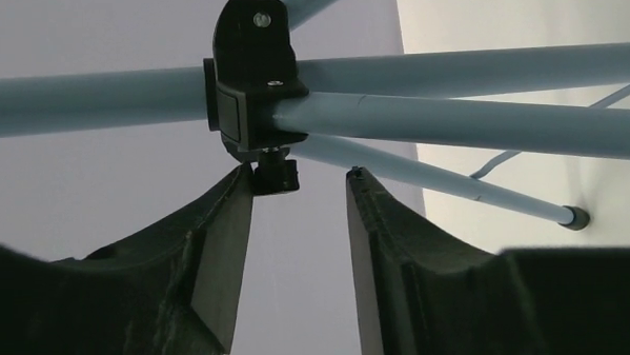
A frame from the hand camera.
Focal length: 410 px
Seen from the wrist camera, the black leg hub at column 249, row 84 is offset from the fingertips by 0.018 meters to the left.
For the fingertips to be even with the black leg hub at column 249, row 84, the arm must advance 0.020 meters.
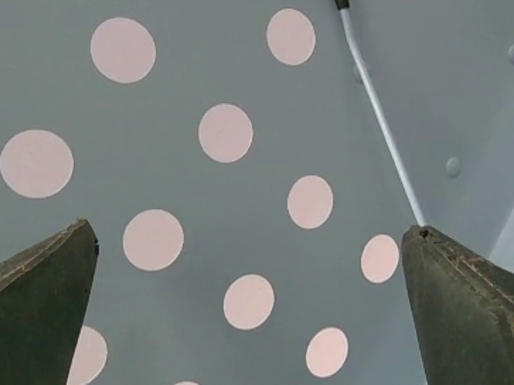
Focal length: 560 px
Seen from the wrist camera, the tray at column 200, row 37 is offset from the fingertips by 0.018 meters to the left.
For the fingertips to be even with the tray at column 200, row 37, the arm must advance 0.071 meters.
